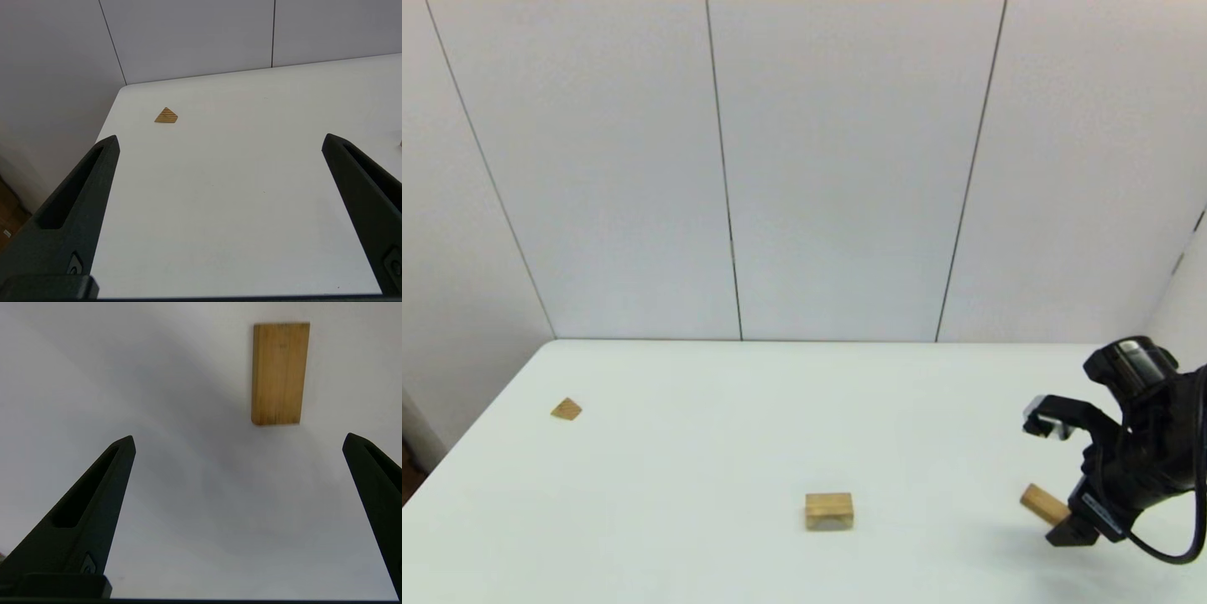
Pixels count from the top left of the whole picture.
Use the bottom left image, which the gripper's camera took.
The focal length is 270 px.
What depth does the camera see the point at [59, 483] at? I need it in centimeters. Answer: ~23 cm
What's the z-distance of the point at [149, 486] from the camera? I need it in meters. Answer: ~0.24 m
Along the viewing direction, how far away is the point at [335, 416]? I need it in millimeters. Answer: ~225 mm
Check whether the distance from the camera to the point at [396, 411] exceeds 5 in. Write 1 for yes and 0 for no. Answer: 1
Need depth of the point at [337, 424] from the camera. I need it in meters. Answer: ~0.23 m
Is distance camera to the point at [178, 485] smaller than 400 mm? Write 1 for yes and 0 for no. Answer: 1
